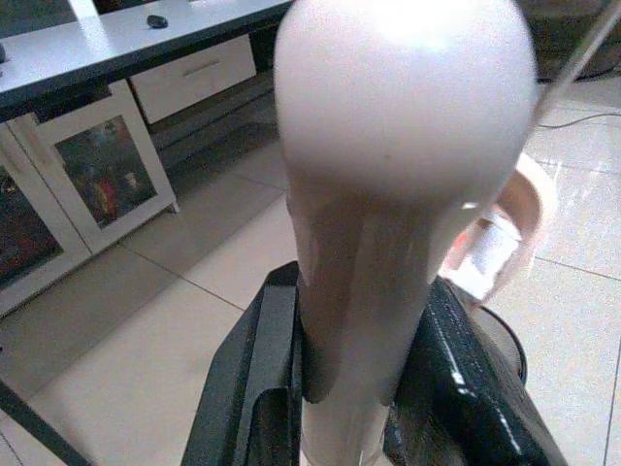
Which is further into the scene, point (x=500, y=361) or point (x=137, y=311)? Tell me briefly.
My answer is point (x=137, y=311).
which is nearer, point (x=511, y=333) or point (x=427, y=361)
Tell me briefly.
Looks like point (x=427, y=361).
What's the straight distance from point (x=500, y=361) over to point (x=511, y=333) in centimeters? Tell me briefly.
Around 58.8 cm, point to point.
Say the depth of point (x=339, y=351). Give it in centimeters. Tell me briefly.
The camera is 6.5 cm from point (x=339, y=351).
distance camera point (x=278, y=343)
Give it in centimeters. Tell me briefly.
Depth: 6.4 cm.
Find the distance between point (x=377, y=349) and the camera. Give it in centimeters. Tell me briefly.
That's 6.3 cm.
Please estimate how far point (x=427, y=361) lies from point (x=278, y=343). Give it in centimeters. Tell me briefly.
Somewhere around 2.4 cm.
